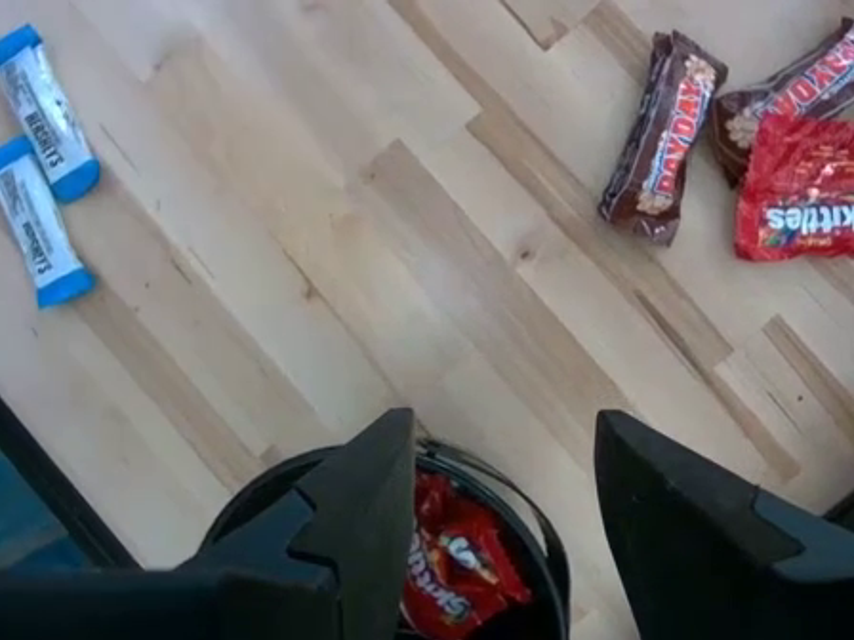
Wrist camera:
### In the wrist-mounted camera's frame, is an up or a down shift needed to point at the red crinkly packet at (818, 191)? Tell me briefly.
Needs to go up.

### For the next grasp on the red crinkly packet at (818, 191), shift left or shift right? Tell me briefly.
Right, that's it.

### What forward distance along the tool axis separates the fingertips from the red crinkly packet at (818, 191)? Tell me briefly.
Estimated 21.6 cm.

